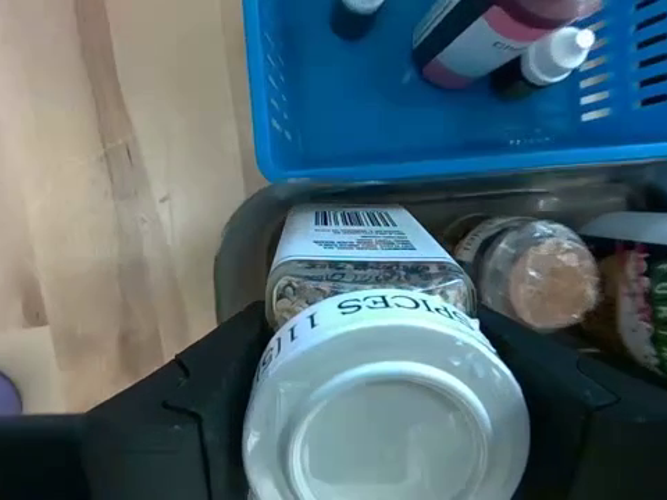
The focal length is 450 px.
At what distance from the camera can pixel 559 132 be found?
0.652ft

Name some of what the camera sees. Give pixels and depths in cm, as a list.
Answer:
- spice jar (366,300): 7.0 cm

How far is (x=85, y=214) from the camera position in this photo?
18.2 centimetres

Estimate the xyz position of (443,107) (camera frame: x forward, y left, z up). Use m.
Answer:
(0.194, -0.047, 0.061)

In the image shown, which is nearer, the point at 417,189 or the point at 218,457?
the point at 218,457

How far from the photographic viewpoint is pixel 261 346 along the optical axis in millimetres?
89

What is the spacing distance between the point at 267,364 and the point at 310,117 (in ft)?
0.46

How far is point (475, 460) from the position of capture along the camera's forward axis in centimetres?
6.8

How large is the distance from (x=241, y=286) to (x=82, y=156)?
8.4 centimetres

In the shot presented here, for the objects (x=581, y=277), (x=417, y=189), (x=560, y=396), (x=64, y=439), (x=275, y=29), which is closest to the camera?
(x=64, y=439)

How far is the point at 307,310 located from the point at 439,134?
144 millimetres

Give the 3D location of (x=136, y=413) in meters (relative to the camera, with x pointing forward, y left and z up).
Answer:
(0.057, 0.025, -0.021)

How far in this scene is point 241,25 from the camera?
0.18 meters

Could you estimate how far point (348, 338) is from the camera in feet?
0.21

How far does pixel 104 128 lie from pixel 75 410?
118 mm

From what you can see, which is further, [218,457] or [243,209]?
[243,209]

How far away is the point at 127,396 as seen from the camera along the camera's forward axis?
2.48 inches

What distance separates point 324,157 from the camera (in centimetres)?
19.1
